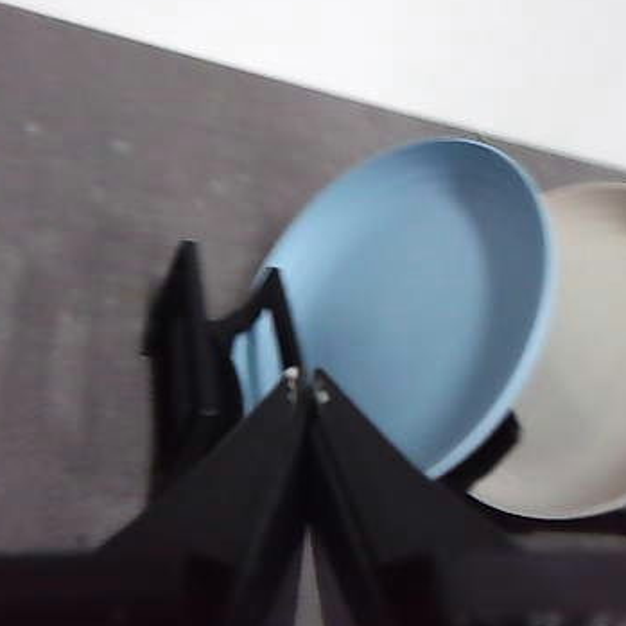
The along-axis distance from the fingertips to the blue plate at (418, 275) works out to 28.7 cm.
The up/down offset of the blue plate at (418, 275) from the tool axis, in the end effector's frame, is 10.3 cm down.
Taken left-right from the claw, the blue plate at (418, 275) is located 6.1 cm right.
